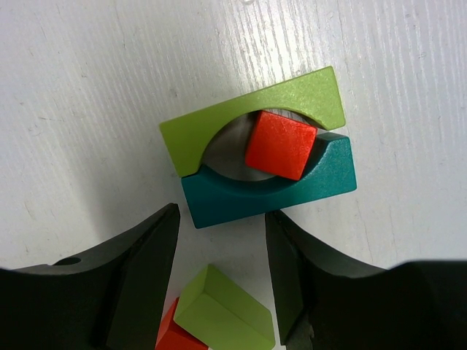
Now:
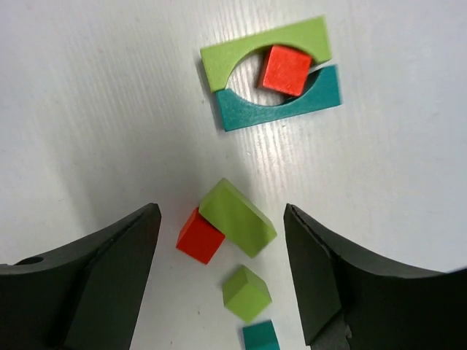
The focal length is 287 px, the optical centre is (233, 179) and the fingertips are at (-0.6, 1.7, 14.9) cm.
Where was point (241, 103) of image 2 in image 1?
[218, 192]
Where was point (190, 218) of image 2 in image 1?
[164, 322]
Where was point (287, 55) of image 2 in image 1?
[283, 125]
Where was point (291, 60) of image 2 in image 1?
[288, 133]
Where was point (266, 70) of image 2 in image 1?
[254, 145]
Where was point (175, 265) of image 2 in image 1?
out of view
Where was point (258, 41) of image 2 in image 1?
[242, 107]
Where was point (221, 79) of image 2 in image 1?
[191, 162]
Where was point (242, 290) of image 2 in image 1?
out of view
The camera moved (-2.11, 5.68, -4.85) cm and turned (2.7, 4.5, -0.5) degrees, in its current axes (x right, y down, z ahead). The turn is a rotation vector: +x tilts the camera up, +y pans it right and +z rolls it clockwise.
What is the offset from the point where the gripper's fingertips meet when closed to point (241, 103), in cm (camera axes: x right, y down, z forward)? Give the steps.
Same point in image 1: (218, 192)
Lens distortion: small
Without the rotation = (218, 192) rotated by (-2.7, -4.5, 0.5) degrees = (195, 206)
Shift in y = 206 - 103 = 103 px
Pixels from centre = 206 - 179 = 27 px
Depth = (focal length * move down - pixels from centre * move ahead) / shift = (287 * 5.68 - 27 * (-4.85)) / 103 = (1630.16 - (-130.95)) / 103 = 1761.11 / 103 = 17.1 cm
Right of the camera = (x - centre x) * depth / focal length = (241 - 233) * 17.1 / 287 = 0.5 cm
Down from the camera = (y - centre y) * depth / focal length = (103 - 179) * 17.1 / 287 = -4.5 cm
Offset = (right, down, depth) - fingertips = (0.5, -4.5, 17.1) - (-0.6, 1.7, 14.9) = (1.1, -6.2, 2.2) cm
Between the fingers? no
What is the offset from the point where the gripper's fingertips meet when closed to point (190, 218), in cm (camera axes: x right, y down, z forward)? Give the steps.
Same point in image 1: (164, 322)
Lens distortion: small
Without the rotation = (164, 322) rotated by (-2.7, -4.5, 0.5) degrees = (136, 342)
Shift in y = 342 - 218 = 124 px
Pixels from centre = 342 - 179 = 163 px
Depth = (focal length * move down - pixels from centre * move ahead) / shift = (287 * 5.68 - 163 * (-4.85)) / 124 = (1630.16 - (-790.55)) / 124 = 2420.71 / 124 = 19.5 cm
Right of the camera = (x - centre x) * depth / focal length = (190 - 233) * 19.5 / 287 = -2.9 cm
Down from the camera = (y - centre y) * depth / focal length = (218 - 179) * 19.5 / 287 = 2.6 cm
Offset = (right, down, depth) - fingertips = (-2.9, 2.6, 19.5) - (-0.6, 1.7, 14.9) = (-2.3, 0.9, 4.6) cm
Between the fingers? no
